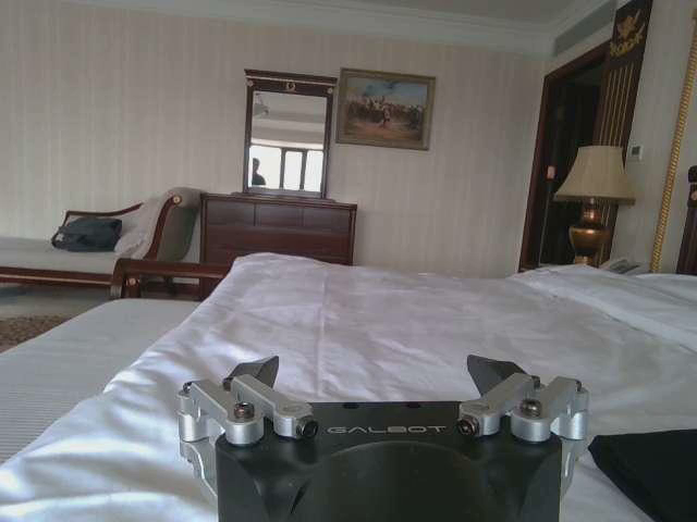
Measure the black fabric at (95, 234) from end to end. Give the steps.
Actual size ~ 47.7 cm
Endpoints: (54, 234), (119, 234)
Size in pixels = 119 - 54 = 65 px
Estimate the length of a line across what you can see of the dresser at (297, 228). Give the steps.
Actual size ~ 113.6 cm
Endpoints: (202, 228), (354, 229)
Size in pixels = sqrt((354 - 202)**2 + (229 - 228)**2) = 152 px
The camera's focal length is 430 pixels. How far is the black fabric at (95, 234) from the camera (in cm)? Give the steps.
Distance from the camera = focal length * actual size / size in pixels = 430 * 47.7 / 65 = 315.6 cm
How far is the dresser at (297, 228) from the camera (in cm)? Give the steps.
Distance from the camera = focal length * actual size / size in pixels = 430 * 113.6 / 152 = 321.4 cm
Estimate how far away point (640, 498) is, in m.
0.415
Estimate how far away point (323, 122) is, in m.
3.561
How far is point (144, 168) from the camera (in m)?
3.543
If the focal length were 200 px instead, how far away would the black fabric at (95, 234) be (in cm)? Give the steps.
Distance from the camera = focal length * actual size / size in pixels = 200 * 47.7 / 65 = 146.8 cm
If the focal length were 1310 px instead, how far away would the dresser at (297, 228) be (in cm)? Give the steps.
Distance from the camera = focal length * actual size / size in pixels = 1310 * 113.6 / 152 = 979.1 cm
